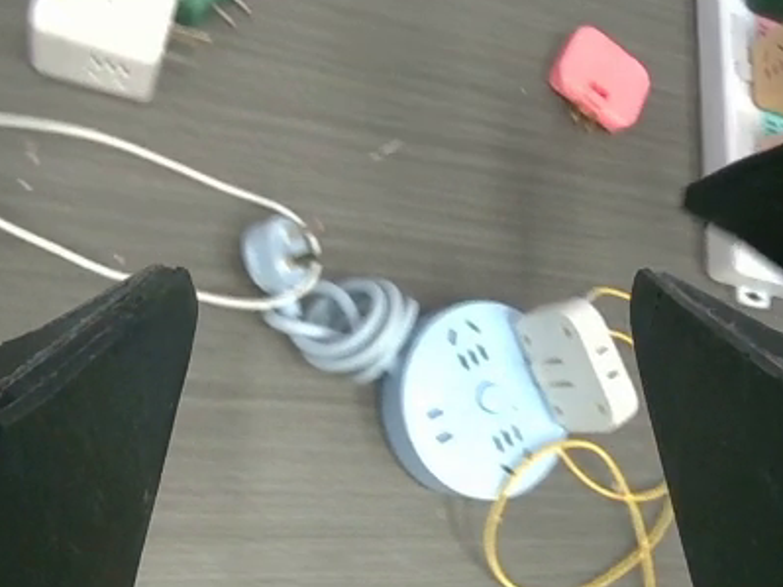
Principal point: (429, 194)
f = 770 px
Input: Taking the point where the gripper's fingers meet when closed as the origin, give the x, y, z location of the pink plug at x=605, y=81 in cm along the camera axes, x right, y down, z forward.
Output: (12.1, -9.4, 36.9)
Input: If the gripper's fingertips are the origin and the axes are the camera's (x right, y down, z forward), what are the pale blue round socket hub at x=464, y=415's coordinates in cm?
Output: (2.1, 9.3, 23.9)
